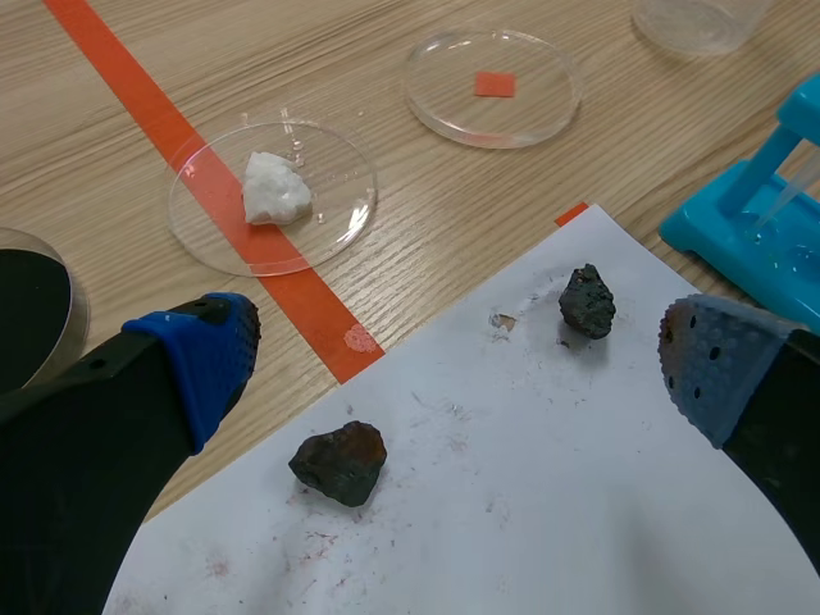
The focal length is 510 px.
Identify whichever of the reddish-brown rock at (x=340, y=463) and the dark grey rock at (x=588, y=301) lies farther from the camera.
The dark grey rock is further away.

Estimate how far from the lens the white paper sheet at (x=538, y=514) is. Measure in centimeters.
The depth is 15.8cm.

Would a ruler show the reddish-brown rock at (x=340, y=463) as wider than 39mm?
No.

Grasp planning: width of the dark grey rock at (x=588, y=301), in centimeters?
My estimate is 1.8cm.

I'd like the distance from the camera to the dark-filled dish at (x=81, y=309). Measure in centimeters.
I'd estimate 18.9cm.

